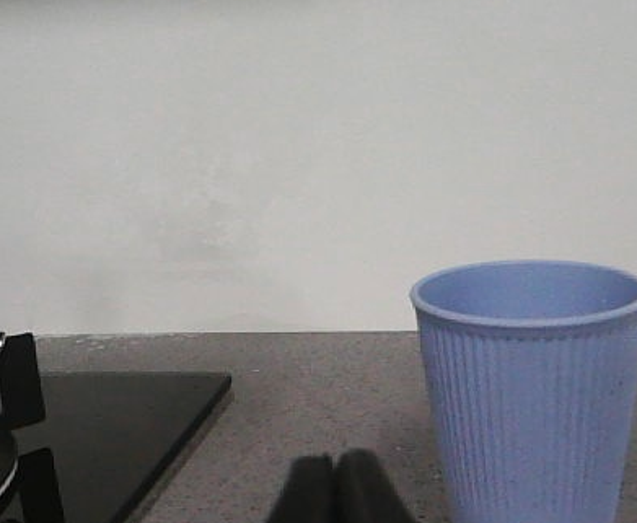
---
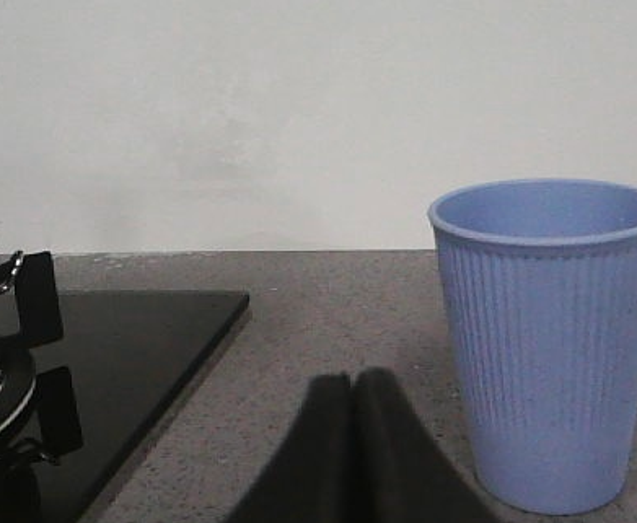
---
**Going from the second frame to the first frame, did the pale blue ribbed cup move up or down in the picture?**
down

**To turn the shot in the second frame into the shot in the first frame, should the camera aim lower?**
no

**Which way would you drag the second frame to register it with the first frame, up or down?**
down

